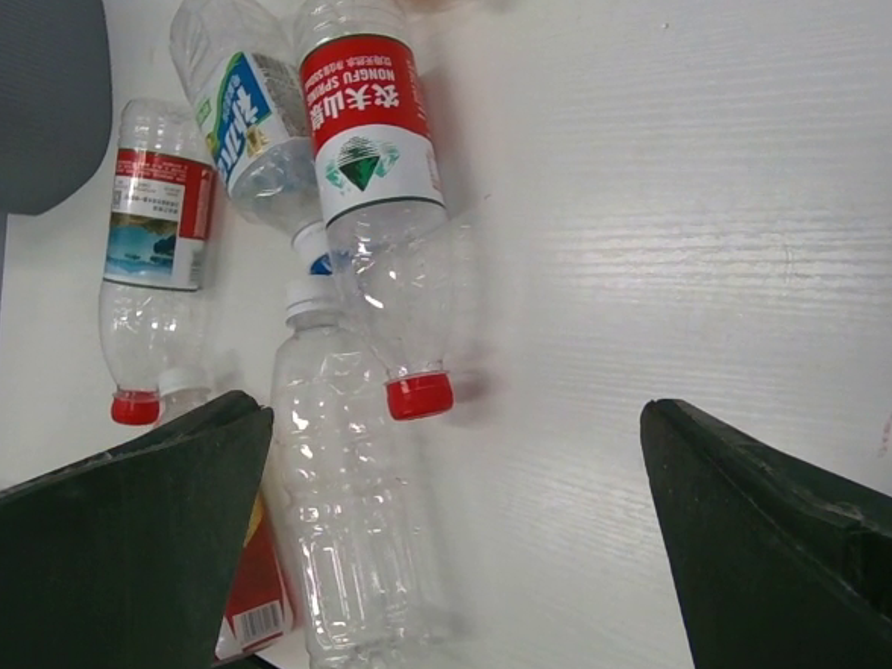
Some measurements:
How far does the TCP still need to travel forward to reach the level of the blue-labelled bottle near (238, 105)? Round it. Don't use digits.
Ten inches
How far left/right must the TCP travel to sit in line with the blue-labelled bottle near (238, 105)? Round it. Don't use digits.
Left by five inches
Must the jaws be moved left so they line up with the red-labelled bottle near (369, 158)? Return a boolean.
True
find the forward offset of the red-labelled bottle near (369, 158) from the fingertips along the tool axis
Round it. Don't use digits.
Seven inches
